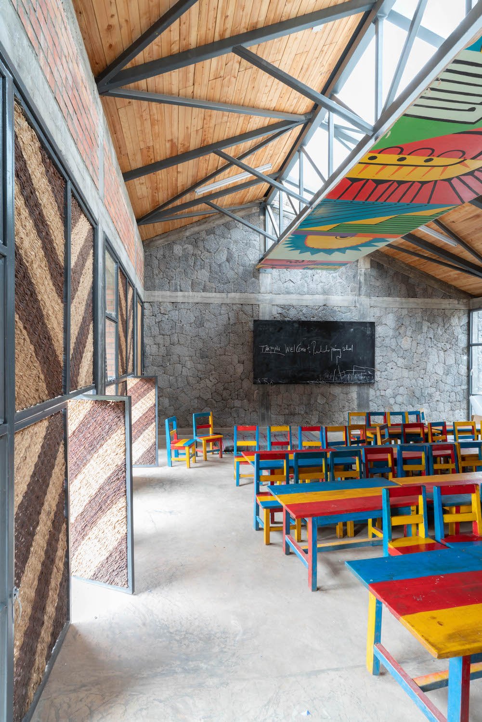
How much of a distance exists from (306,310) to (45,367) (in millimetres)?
7626

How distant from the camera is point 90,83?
3291 millimetres

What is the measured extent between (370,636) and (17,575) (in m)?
1.78

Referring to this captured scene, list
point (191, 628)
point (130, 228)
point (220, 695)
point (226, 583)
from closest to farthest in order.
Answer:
point (220, 695) < point (191, 628) < point (226, 583) < point (130, 228)

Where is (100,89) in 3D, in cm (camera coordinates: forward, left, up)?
(357, 124, 239)

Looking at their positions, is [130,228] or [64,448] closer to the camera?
[64,448]

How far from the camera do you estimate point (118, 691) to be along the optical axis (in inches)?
80.9

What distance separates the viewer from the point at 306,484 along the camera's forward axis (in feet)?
11.4

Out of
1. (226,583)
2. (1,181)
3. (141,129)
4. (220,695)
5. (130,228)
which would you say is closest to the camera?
(1,181)

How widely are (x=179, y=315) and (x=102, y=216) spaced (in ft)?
16.4

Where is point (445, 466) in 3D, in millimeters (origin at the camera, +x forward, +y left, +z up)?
(4344, -2194, -1128)

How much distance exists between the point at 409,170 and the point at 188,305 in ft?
18.5

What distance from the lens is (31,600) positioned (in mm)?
1943

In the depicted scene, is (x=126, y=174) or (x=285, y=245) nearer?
(x=126, y=174)

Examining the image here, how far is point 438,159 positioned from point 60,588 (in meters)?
4.49

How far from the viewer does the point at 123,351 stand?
5602mm

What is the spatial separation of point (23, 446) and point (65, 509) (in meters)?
0.89

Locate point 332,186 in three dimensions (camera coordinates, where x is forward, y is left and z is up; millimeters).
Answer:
(4242, -953, 1823)

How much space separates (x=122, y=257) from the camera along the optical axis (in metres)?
5.16

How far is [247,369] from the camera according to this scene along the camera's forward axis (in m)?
9.04

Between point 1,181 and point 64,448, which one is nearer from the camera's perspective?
point 1,181

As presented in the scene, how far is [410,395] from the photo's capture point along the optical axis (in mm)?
9609

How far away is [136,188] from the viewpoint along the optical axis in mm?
6000
